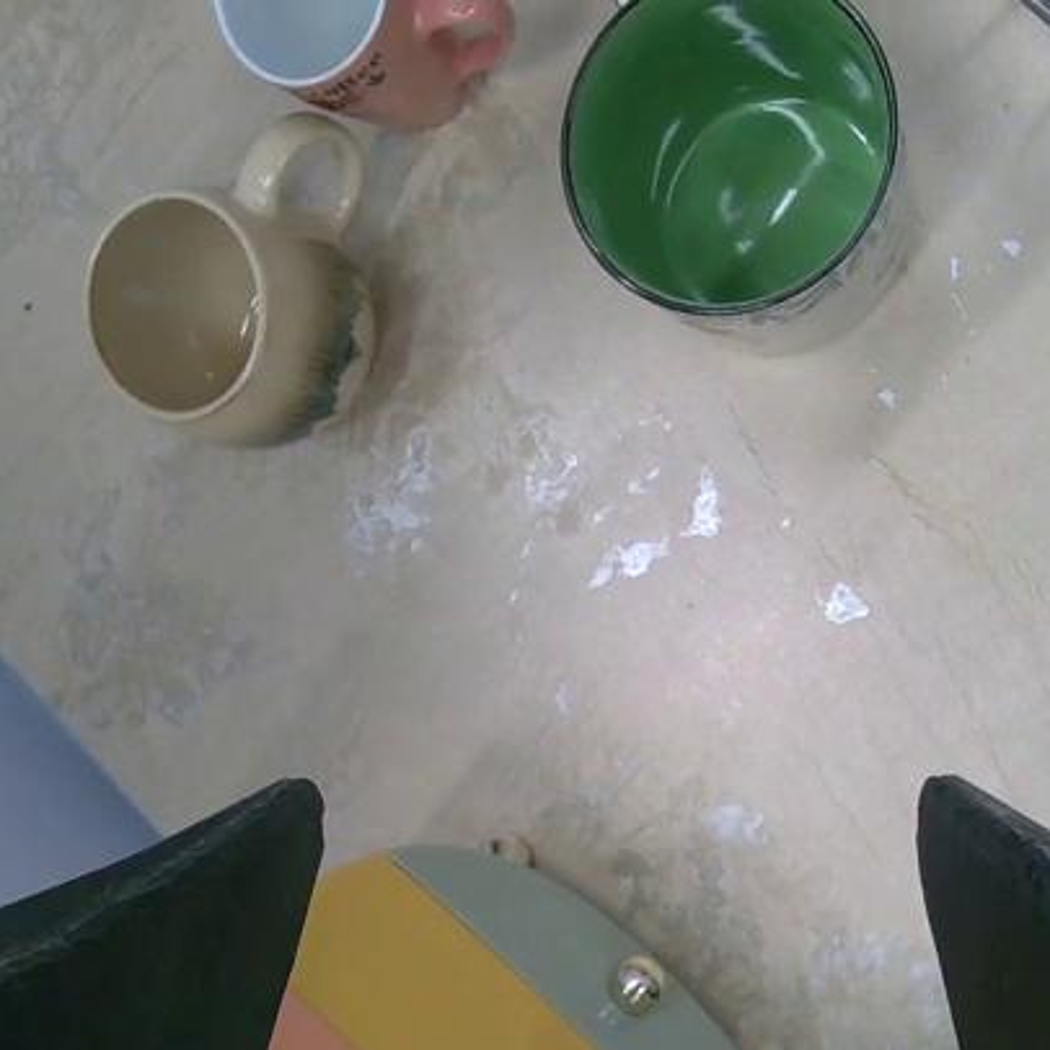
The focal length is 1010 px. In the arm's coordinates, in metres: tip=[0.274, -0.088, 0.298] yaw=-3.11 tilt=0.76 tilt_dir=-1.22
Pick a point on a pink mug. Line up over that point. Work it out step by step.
Pink mug: pixel (391, 63)
Where the gripper would land: (839, 611)
Offset right in the image ≈ -0.155 m
Offset up in the image ≈ 0.201 m
Image right, in the arm's axes = (cos(yaw), sin(yaw)) = (cos(-3.11), sin(-3.11)) = (-1.000, -0.032)
Image up, in the arm's axes = (-sin(yaw), cos(yaw)) = (0.032, -1.000)
Move = offset right × image right + offset up × image up = -0.155 × (-1.000, -0.032) + 0.201 × (0.032, -1.000) = (0.161, -0.196) m
Target = tip + move = (0.274, -0.088) + (0.161, -0.196) = (0.435, -0.284) m
Length of the move = √(0.161² + (-0.196)²) = 0.254 m
Lined up before moving (within 0.02 m)? 0.254 ≥ 0.02, so no
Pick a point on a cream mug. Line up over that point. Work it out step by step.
Cream mug: pixel (231, 321)
Where the gripper would land: (839, 611)
Offset right in the image ≈ -0.261 m
Offset up in the image ≈ 0.121 m
Image right, in the arm's axes = (cos(yaw), sin(yaw)) = (cos(-3.11), sin(-3.11)) = (-1.000, -0.032)
Image up, in the arm's axes = (-sin(yaw), cos(yaw)) = (0.032, -1.000)
Move = offset right × image right + offset up × image up = -0.261 × (-1.000, -0.032) + 0.121 × (0.032, -1.000) = (0.265, -0.113) m
Target = tip + move = (0.274, -0.088) + (0.265, -0.113) = (0.539, -0.201) m
Length of the move = √(0.265² + (-0.113)²) = 0.288 m
Lined up before moving (within 0.02 m)? 0.288 ≥ 0.02, so no
